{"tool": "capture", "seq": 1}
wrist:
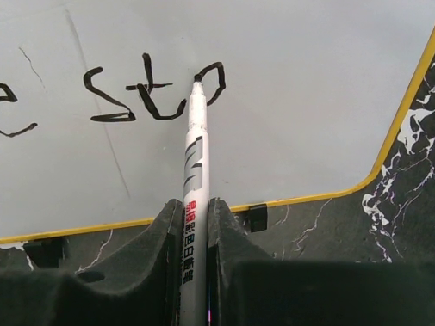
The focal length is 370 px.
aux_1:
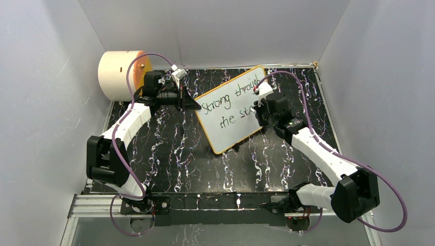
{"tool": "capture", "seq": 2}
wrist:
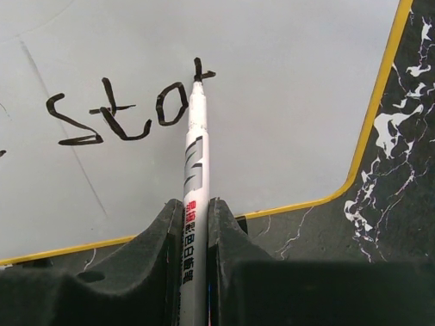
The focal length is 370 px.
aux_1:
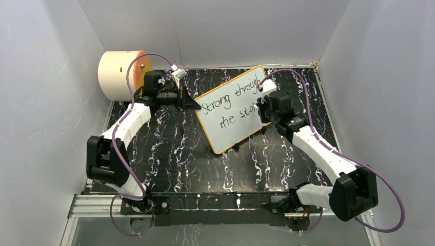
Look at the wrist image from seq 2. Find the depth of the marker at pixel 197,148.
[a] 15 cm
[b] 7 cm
[a] 15 cm
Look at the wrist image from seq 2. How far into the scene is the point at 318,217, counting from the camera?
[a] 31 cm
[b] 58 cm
[a] 31 cm
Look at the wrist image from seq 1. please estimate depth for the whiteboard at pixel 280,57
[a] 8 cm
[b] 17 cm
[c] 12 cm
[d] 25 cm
[b] 17 cm
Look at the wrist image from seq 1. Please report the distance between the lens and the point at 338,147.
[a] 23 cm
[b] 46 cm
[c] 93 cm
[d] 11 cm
[a] 23 cm
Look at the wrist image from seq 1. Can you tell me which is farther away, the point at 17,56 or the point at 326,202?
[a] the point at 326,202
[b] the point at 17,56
[a] the point at 326,202
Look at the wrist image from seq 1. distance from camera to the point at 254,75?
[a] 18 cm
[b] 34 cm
[a] 18 cm
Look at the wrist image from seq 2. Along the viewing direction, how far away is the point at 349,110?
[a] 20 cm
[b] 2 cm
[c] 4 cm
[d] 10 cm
[a] 20 cm
